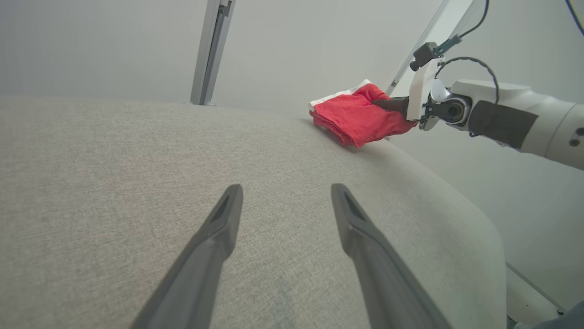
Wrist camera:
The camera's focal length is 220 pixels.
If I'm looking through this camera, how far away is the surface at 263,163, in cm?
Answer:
Maybe 25.5 centimetres.
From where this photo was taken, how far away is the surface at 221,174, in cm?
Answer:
Depth: 21.2 centimetres.
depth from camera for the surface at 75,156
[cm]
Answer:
16.5 centimetres from the camera.
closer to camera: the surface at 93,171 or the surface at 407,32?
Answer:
Looks like the surface at 93,171.
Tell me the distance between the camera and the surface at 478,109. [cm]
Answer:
33.2 centimetres.
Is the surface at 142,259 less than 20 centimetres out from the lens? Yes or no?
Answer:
Yes.
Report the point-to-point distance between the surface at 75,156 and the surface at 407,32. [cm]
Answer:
The distance is about 122.7 centimetres.
